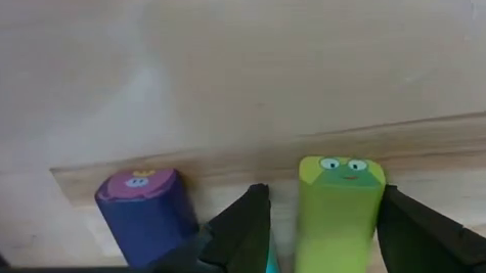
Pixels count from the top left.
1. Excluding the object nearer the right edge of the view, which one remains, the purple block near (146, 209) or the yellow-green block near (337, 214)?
the purple block
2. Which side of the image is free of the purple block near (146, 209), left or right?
right
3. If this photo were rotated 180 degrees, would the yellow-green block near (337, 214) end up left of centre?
yes
